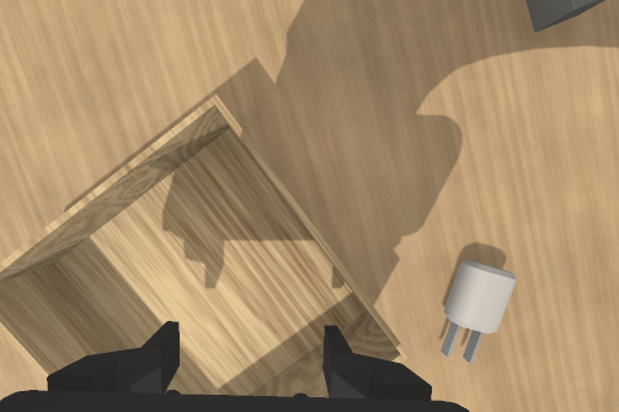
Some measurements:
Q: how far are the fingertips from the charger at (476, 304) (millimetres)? Around 112 millimetres
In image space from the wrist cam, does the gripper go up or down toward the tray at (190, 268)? Up
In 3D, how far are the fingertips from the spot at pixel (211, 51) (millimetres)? Around 140 millimetres
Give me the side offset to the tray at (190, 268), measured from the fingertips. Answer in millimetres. 35 millimetres left
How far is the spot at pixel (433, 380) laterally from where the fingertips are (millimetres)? 99 millimetres right
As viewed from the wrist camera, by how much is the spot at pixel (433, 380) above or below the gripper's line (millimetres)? 44 millimetres down
